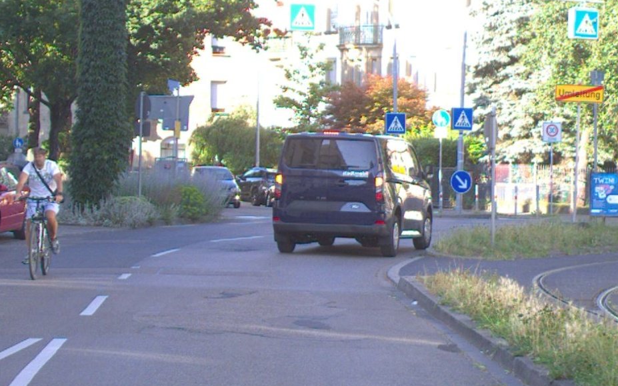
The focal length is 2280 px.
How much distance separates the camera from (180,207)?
5037cm

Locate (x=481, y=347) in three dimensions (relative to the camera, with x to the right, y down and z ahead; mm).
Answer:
(1528, 1355, 20199)

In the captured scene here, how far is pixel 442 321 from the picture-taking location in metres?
23.3

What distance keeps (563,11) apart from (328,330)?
53160 millimetres

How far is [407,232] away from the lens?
120ft

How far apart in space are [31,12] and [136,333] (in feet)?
168

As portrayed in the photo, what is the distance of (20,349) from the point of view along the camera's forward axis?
18610 mm

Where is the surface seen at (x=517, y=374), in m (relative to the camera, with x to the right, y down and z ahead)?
(1.62, 1.40, 17.72)

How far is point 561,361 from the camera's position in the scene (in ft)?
55.4

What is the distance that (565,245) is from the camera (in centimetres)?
4072

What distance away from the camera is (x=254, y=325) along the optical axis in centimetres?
2171

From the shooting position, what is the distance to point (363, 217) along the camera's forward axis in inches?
1430

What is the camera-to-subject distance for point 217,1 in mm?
69699

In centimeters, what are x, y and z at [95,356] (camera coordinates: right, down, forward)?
(-169, 128, 1804)
